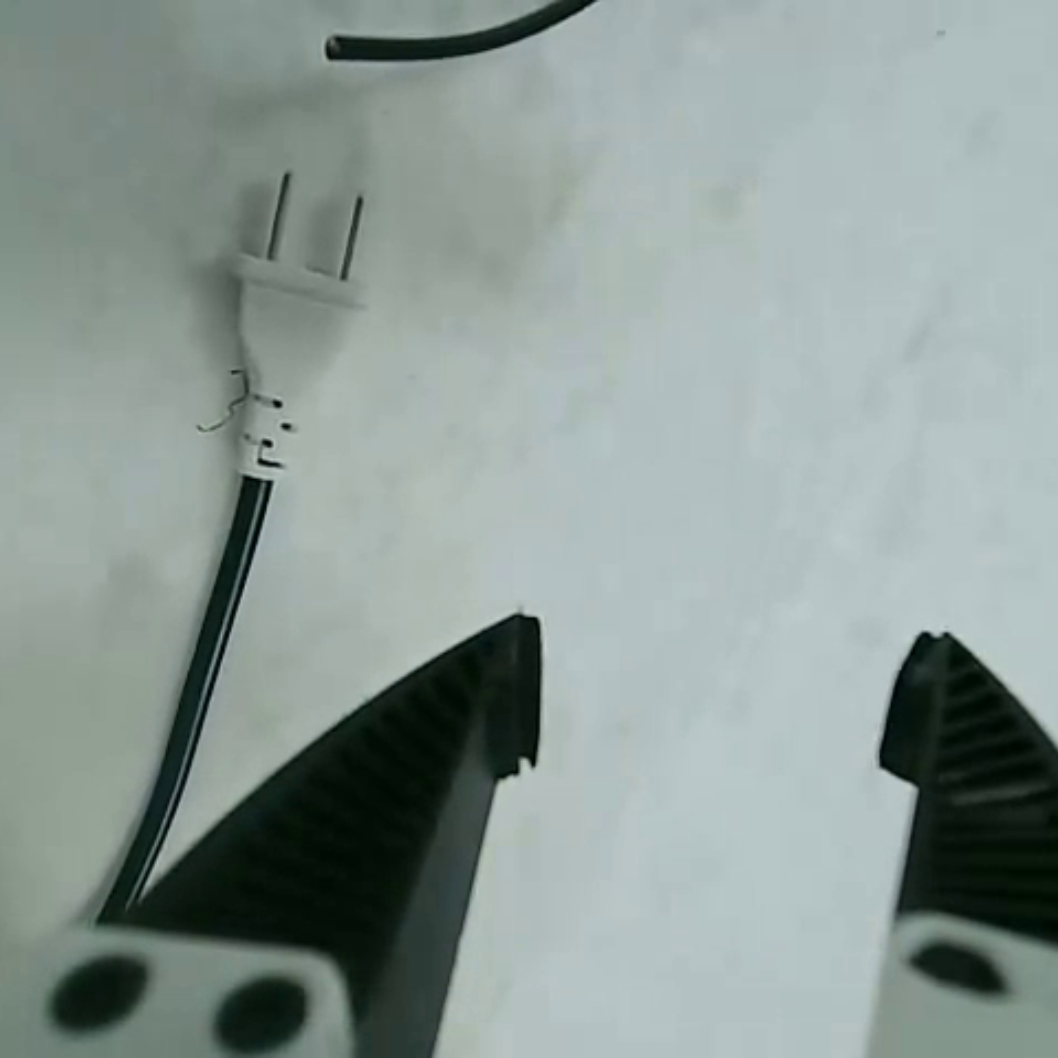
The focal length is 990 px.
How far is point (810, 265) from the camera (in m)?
0.206
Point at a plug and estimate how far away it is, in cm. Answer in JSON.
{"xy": [298, 307], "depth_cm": 18.3}
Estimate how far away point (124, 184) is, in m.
0.175
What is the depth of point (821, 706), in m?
0.221
